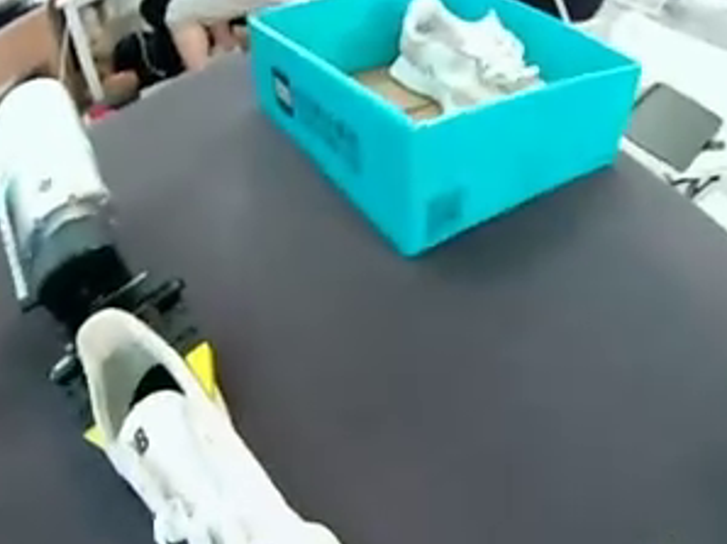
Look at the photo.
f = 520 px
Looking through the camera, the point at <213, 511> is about 26 centimeters away.
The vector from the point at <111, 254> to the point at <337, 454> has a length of 22 centimeters.
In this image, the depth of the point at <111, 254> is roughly 34 centimeters.
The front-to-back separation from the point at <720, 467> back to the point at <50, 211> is 6 centimeters.
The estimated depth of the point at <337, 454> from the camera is 36 centimeters.
